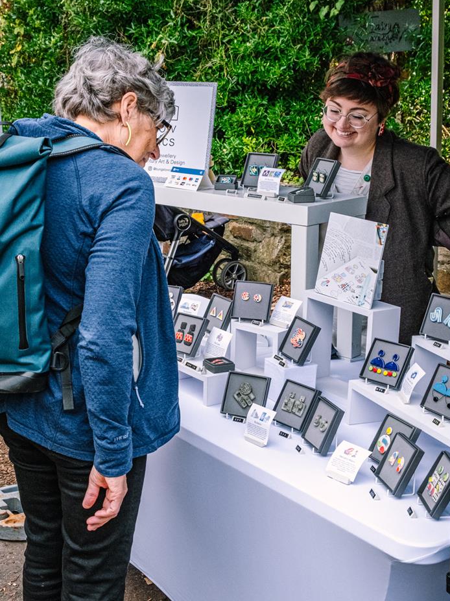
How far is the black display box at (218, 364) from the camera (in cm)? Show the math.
Endpoints: (203, 366), (234, 363)
Actual size ≈ 8.8 cm
Size in the image = sqrt((234 - 203)^2 + (366 - 363)^2) = 31 px
Focal length ≈ 700 px
Distance from the camera = focal length * actual size / size in the image = 700 * 8.8 / 31 = 198.7 cm
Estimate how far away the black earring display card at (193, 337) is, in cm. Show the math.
Endpoints: (191, 315), (191, 357)
Actual size ≈ 12.4 cm
Size in the image = 357 - 315 = 42 px
Distance from the camera = focal length * actual size / size in the image = 700 * 12.4 / 42 = 206.7 cm
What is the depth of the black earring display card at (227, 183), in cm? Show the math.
Endpoints: (214, 183), (237, 182)
Actual size ≈ 7.7 cm
Size in the image = sqrt((237 - 214)^2 + (183 - 182)^2) = 23 px
Distance from the camera = focal length * actual size / size in the image = 700 * 7.7 / 23 = 234.3 cm
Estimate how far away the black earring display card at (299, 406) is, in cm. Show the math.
Endpoints: (304, 385), (285, 426)
Actual size ≈ 11.4 cm
Size in the image = sqrt((304 - 285)^2 + (426 - 385)^2) = 45 px
Distance from the camera = focal length * actual size / size in the image = 700 * 11.4 / 45 = 177.3 cm
